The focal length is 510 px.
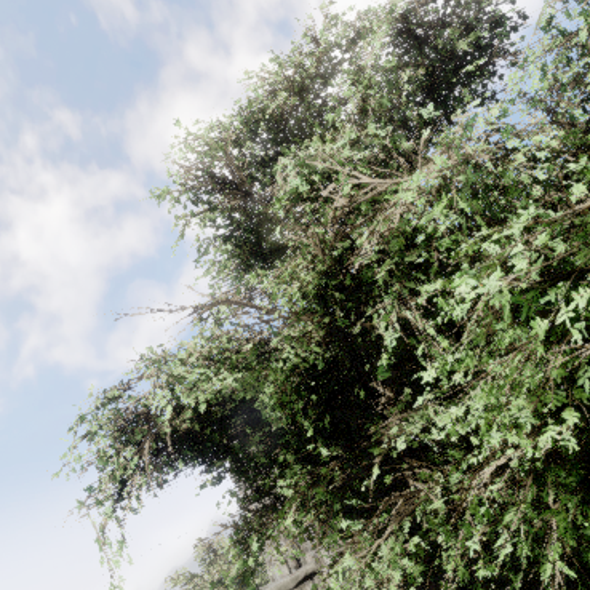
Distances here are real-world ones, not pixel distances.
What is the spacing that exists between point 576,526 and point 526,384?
7.60 ft

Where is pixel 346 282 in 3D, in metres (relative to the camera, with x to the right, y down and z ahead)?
(0.38, -0.09, 3.91)

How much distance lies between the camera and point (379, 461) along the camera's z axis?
4.63m

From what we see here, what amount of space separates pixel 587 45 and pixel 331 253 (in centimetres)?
303

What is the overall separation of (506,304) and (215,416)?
4338 mm

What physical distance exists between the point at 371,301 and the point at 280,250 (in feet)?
9.91

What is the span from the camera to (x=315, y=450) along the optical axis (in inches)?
191

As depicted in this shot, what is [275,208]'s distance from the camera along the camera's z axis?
201 inches

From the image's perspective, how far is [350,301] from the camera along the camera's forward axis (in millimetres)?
4206

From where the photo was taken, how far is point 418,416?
4.12 metres

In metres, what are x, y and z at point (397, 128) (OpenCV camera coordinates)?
(1.24, -2.02, 6.40)

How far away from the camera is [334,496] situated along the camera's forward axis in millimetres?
4249

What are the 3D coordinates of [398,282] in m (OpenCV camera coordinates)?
(0.70, -0.08, 3.51)

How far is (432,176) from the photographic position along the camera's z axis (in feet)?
10.1

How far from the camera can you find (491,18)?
5.84 meters

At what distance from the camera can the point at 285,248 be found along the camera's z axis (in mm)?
6922
